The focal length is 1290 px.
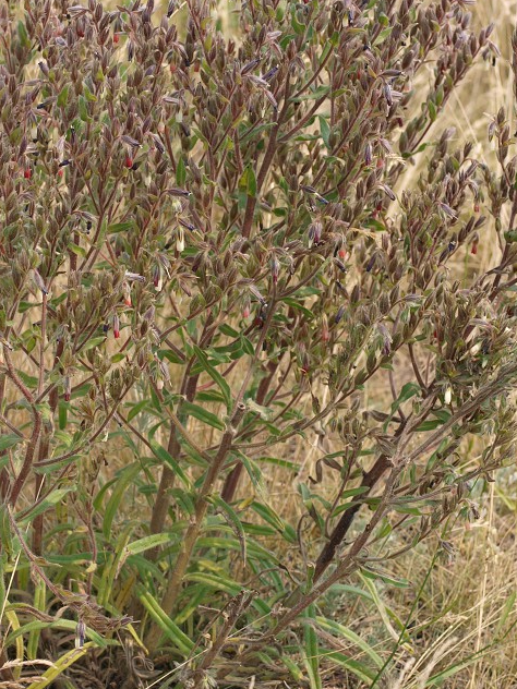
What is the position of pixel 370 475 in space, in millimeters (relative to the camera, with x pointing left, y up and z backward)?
(-235, -276, -2726)

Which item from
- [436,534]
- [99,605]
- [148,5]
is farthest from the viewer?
[436,534]

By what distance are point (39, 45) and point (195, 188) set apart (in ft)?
1.45

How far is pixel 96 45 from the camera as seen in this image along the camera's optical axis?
2421 millimetres

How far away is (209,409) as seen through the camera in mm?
3332

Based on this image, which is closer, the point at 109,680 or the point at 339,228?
the point at 339,228

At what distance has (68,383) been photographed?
2471 mm

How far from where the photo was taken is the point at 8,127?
2414mm

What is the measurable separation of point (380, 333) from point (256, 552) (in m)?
0.62

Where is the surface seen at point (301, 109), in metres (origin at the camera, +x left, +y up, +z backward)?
(-0.09, 0.47, -2.58)

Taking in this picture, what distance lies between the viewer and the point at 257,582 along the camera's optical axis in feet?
9.36

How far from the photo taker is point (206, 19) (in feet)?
8.00

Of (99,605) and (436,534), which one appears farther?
(436,534)

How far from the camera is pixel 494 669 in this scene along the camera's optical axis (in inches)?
125

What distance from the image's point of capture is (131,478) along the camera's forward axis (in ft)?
9.16

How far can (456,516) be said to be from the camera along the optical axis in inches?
124

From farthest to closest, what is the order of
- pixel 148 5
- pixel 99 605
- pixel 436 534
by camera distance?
pixel 436 534 > pixel 99 605 > pixel 148 5

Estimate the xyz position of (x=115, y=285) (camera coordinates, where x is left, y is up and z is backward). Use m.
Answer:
(0.26, 0.11, -2.33)

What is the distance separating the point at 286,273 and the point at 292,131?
0.28m

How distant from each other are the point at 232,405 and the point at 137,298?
39 cm

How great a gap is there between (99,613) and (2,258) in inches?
29.5

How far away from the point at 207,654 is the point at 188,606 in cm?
16
